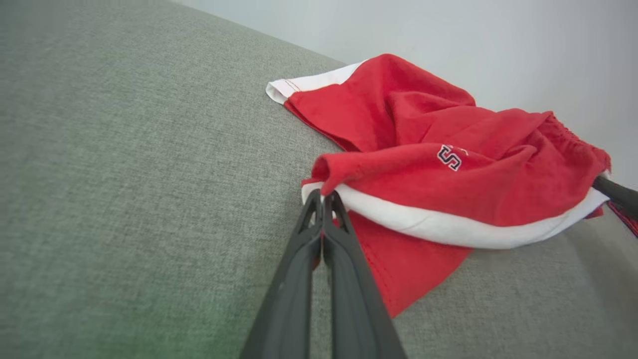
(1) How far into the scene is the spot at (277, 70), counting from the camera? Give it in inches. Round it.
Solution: It's about 8 inches away.
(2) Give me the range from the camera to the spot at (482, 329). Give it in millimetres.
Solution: Approximately 124 millimetres.
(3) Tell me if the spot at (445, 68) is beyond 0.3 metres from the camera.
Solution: yep
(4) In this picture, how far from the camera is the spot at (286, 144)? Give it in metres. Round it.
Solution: It's 0.15 metres away.
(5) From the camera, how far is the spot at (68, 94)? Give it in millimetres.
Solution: About 120 millimetres from the camera.
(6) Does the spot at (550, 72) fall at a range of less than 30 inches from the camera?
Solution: yep
